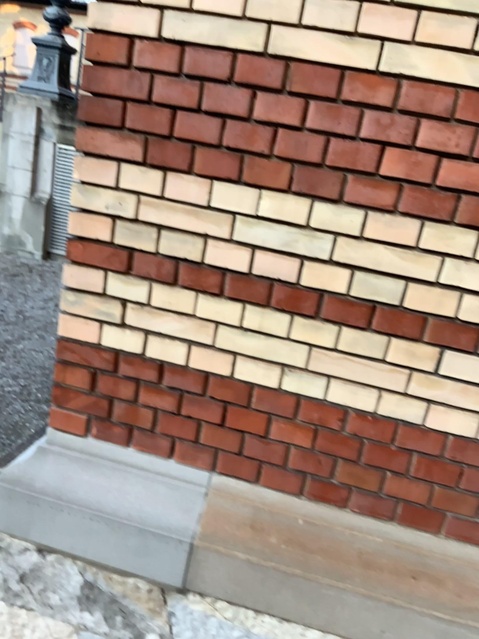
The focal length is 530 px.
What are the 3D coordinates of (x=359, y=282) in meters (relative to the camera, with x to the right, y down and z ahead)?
(0.29, -0.07, 1.28)

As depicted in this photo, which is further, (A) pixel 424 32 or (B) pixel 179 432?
(B) pixel 179 432

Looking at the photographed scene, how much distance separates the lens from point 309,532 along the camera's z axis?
1.44m

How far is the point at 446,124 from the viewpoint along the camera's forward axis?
117cm

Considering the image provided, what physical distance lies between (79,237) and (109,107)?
1.11ft

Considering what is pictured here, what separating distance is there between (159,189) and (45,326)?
12.6ft

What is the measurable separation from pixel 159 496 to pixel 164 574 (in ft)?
0.70

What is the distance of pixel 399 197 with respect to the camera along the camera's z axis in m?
1.22

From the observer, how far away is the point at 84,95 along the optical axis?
1.32 metres

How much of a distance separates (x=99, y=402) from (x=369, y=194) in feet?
3.01

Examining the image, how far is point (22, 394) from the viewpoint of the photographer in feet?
11.9

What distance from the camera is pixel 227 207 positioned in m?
1.31

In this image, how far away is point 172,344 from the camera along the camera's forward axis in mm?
1420

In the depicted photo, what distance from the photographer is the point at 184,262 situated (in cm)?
136

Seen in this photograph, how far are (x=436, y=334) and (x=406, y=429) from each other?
0.84 ft

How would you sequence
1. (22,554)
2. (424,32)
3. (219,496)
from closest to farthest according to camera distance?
(424,32) → (219,496) → (22,554)

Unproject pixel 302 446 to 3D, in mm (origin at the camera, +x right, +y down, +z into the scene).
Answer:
(167, 356, 1416)

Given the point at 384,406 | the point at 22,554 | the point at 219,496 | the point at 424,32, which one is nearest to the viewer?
the point at 424,32

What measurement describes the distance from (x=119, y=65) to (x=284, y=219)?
1.77ft

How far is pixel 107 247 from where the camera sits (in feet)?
4.59

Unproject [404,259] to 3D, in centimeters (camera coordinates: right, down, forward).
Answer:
(39, -12, 125)

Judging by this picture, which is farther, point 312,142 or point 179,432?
point 179,432

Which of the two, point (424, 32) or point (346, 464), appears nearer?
point (424, 32)
